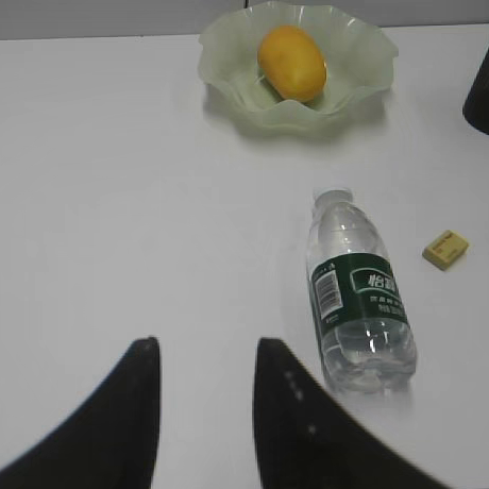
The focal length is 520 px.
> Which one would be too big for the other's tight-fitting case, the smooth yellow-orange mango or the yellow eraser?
the smooth yellow-orange mango
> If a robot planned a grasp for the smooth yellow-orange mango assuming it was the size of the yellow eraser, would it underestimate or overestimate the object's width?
underestimate
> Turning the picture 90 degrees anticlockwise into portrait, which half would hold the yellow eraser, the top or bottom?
top
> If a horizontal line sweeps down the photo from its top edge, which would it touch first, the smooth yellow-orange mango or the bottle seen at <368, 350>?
the smooth yellow-orange mango
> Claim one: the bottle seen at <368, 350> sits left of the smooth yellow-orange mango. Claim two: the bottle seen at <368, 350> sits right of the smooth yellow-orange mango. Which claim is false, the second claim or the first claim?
the first claim
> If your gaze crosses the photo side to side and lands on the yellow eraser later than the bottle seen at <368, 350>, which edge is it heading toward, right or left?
right
